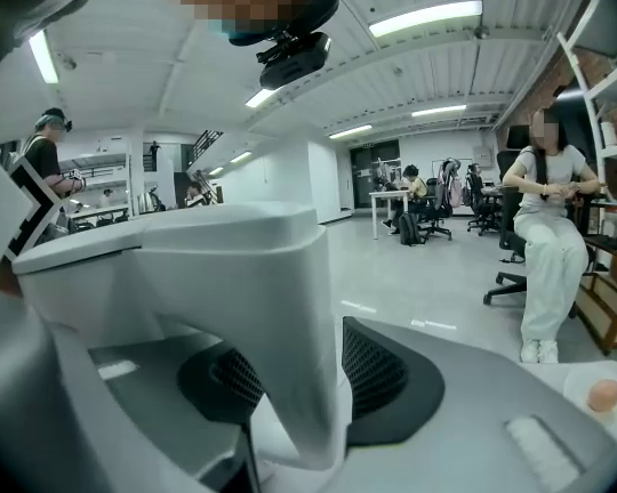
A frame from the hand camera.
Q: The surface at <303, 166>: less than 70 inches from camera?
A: No
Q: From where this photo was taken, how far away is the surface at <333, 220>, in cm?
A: Maybe 491.9 centimetres.
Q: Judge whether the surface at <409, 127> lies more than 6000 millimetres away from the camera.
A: No
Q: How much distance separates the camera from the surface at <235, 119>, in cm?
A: About 320.8 centimetres from the camera.
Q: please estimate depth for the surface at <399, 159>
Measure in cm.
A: It's 429.2 centimetres away.
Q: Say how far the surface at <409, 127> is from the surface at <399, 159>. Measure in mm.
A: About 955 millimetres apart.
